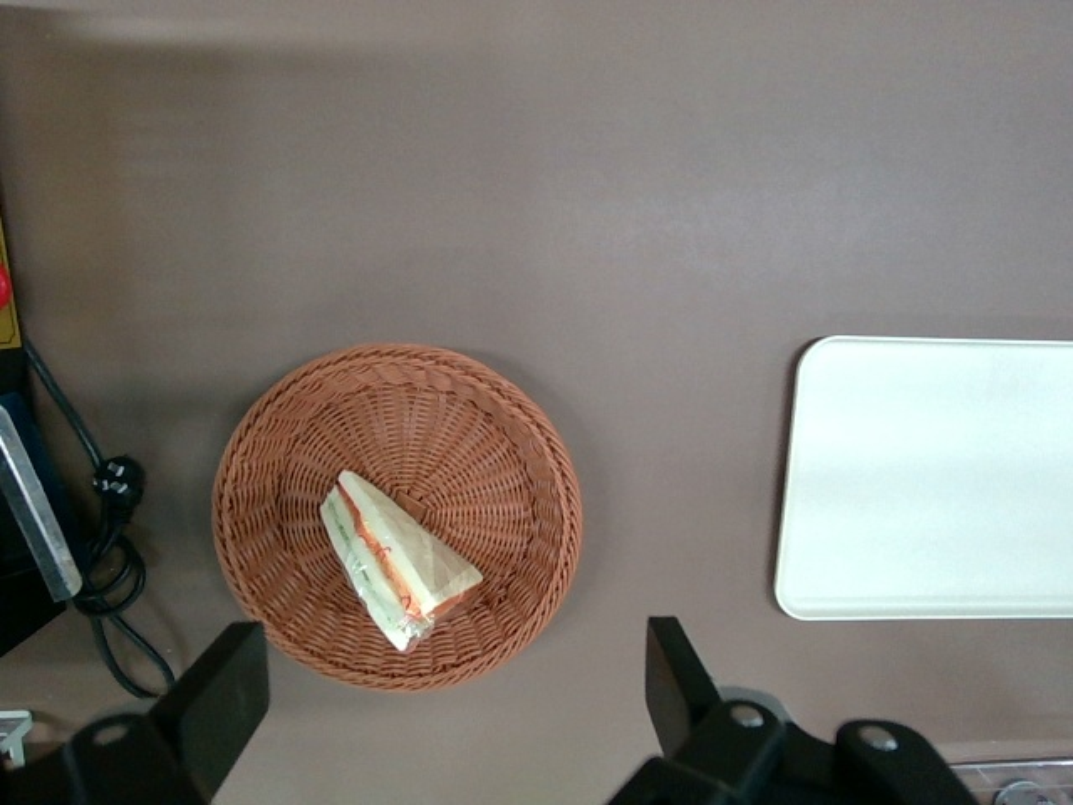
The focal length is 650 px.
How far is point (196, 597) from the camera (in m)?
0.58
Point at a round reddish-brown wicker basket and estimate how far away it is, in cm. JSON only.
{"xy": [285, 455], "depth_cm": 54.0}
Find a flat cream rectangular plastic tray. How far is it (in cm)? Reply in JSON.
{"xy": [933, 478], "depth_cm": 59.2}
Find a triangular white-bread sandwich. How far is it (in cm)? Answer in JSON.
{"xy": [398, 562], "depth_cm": 47.7}
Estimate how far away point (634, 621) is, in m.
0.61
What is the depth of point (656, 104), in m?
0.52
